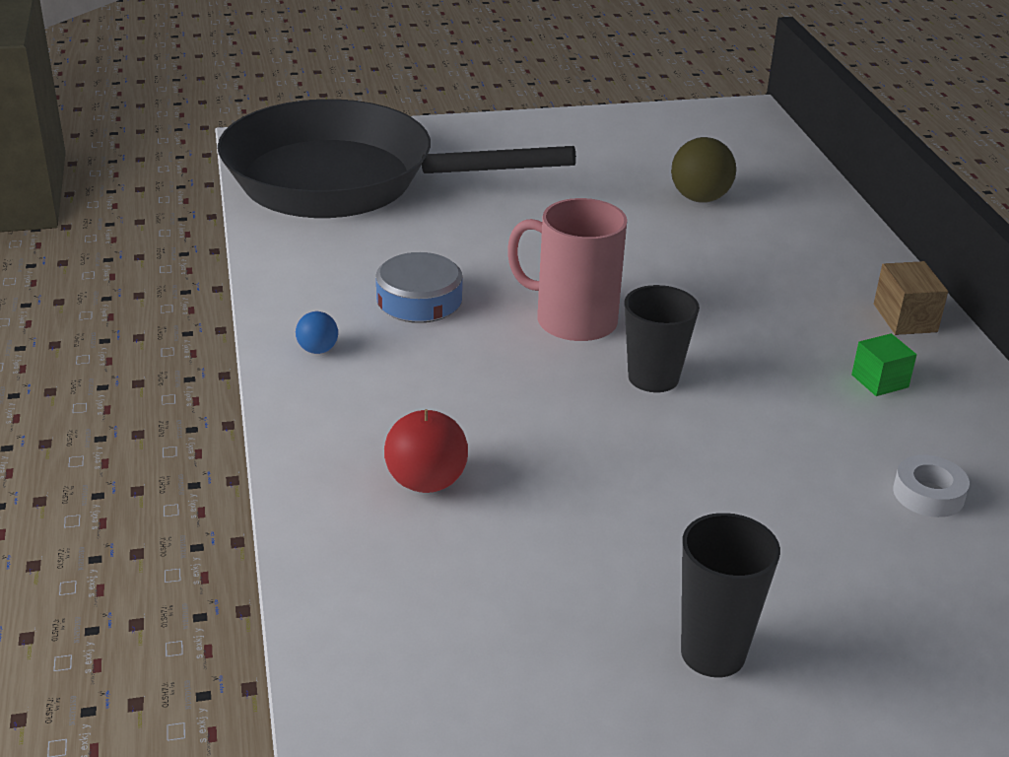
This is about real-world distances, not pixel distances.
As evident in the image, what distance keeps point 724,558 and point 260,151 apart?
0.874 metres

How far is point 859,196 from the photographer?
1.585 m

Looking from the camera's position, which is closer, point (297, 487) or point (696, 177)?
point (297, 487)

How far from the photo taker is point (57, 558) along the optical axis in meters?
2.344

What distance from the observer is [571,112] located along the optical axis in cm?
175.1

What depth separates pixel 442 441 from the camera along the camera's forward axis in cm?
109.4

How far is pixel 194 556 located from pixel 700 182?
4.069 feet

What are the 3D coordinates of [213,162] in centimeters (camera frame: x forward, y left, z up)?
(358.1, 75.8, 56.3)

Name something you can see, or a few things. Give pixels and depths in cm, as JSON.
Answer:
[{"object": "cup", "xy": [723, 597], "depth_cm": 91.8}]

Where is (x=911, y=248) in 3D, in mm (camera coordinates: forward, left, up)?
(1480, -439, 140)

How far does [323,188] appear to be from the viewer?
5.093 feet

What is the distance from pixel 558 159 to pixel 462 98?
2535 millimetres

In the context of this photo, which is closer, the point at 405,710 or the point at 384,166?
the point at 405,710

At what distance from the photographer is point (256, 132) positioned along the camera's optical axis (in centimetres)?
161.5

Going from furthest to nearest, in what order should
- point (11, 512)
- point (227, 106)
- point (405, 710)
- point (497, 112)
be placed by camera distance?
1. point (227, 106)
2. point (11, 512)
3. point (497, 112)
4. point (405, 710)

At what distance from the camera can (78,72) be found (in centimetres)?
402.8

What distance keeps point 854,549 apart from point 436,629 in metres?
0.341

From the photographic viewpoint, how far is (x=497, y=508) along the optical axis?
1116mm
